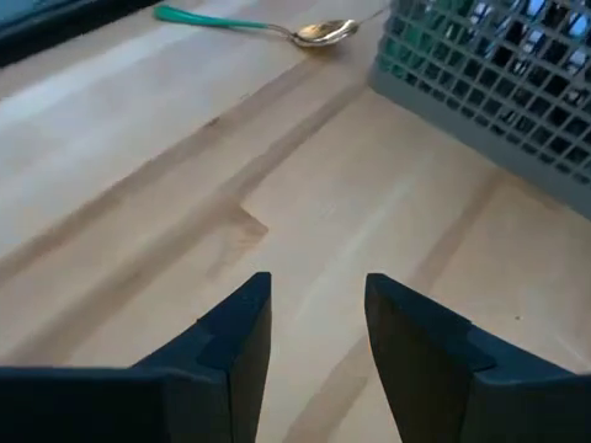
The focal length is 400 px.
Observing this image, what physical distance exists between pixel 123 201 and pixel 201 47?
0.165 metres

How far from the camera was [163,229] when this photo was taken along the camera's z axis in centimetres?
22.3

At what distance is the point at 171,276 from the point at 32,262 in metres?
0.073

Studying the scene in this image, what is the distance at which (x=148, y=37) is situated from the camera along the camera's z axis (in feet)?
1.059

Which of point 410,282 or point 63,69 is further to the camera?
point 63,69

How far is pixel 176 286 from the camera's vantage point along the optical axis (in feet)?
0.673

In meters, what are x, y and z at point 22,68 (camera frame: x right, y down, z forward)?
(-0.201, -0.113, 0.281)

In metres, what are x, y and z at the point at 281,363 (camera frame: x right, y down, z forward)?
(-0.007, 0.069, 0.192)

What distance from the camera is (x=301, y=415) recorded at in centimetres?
18.0

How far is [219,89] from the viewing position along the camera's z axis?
299mm

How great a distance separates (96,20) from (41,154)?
0.497ft

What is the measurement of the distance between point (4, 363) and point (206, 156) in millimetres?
157

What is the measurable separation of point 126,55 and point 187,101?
72 mm

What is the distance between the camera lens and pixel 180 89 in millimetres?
292

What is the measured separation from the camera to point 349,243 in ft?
0.780

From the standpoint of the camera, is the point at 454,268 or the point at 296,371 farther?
the point at 454,268

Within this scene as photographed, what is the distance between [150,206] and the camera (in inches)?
9.08

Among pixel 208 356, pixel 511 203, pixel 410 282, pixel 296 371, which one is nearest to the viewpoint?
pixel 208 356

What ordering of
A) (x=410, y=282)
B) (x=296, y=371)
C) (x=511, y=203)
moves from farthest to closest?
(x=511, y=203) > (x=410, y=282) > (x=296, y=371)

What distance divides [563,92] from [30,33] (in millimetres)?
369

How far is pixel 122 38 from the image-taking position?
317 millimetres

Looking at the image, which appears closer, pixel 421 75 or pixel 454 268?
pixel 454 268

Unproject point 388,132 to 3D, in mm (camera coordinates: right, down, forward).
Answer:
(68, -66, 300)
